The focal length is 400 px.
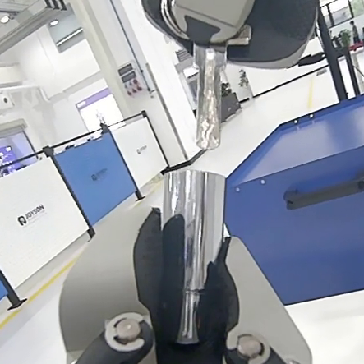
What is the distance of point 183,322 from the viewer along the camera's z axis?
109 mm

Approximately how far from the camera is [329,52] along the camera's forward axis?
2.860 m

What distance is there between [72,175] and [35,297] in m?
1.726

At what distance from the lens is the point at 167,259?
0.115 m

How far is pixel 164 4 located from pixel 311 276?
0.648m

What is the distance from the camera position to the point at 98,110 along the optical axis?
6.697 m

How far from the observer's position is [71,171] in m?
4.832

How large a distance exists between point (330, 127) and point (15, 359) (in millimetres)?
2386

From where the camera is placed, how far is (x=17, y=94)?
6.452 metres

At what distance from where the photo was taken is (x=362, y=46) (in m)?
4.178

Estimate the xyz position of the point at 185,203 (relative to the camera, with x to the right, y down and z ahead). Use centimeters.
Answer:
(0.1, 0.7, 12.2)

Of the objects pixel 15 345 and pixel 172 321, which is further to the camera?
pixel 15 345

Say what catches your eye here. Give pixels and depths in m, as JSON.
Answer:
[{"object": "chrome cylinder lock", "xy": [191, 200], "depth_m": 0.122}, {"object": "silver key", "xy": [208, 95], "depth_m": 0.132}]

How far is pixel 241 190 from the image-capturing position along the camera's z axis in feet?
2.368

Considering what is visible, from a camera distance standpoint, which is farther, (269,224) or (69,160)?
(69,160)

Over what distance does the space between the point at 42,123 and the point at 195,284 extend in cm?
679.4

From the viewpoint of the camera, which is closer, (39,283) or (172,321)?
(172,321)

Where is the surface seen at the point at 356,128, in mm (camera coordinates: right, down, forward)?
(345, -106, 793)
